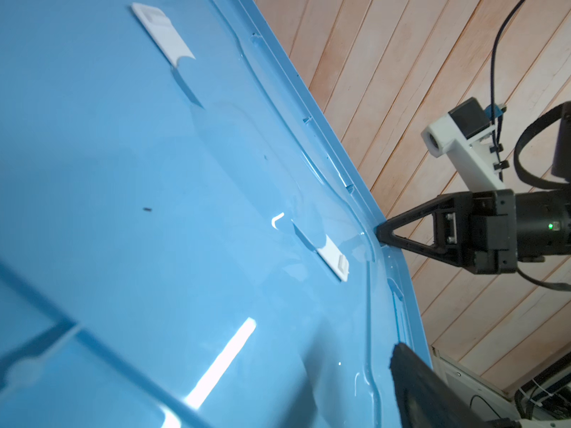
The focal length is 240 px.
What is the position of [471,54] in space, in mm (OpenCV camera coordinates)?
(371, -296, 469)

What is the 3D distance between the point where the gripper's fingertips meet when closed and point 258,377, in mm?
20

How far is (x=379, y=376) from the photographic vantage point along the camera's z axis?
13.2 centimetres

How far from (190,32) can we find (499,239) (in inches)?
10.09

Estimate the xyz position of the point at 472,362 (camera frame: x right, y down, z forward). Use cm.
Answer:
(51.0, 37.8, 61.9)

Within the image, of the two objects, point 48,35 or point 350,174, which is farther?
point 350,174

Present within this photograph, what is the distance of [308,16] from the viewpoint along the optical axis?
54.0 centimetres

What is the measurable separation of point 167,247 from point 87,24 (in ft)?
0.25

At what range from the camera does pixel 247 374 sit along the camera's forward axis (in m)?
0.07

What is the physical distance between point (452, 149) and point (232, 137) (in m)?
0.22

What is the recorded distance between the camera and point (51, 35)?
0.237 ft

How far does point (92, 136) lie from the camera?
0.222 ft

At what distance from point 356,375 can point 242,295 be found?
82 mm

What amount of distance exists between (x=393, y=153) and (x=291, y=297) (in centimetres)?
54.9

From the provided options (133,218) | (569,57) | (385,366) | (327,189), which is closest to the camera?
(133,218)

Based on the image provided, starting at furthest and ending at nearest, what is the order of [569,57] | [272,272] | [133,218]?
[569,57], [272,272], [133,218]

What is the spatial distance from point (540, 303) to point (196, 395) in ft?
2.59

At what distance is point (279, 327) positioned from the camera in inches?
3.57

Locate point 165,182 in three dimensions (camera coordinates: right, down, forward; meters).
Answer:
(-0.038, -0.009, 0.078)

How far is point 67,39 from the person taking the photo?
75 mm

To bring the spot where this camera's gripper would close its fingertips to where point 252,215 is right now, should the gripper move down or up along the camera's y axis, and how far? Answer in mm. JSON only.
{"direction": "up", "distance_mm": 52}

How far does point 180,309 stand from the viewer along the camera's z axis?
67mm

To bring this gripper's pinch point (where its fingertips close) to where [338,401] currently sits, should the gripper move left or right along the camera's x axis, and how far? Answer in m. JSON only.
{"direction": "right", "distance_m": 0.021}

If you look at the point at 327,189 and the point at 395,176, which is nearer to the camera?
the point at 327,189

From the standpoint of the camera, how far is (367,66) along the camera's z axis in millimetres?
530

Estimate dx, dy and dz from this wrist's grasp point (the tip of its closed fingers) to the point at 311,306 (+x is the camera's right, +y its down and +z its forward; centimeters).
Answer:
(0.9, -1.2, 2.0)

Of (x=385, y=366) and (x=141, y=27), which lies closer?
(x=141, y=27)
